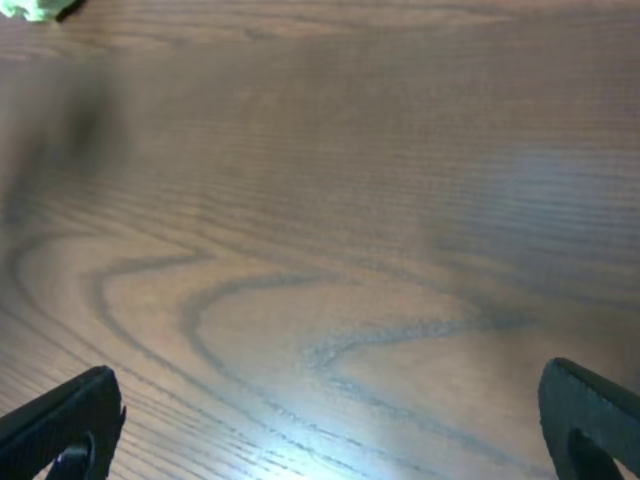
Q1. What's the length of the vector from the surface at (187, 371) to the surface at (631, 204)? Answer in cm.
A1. 25.7

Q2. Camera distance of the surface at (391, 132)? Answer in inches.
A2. 10.5

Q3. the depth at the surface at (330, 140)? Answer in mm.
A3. 282

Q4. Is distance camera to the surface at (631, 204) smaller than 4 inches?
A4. no

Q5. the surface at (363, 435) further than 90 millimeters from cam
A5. yes

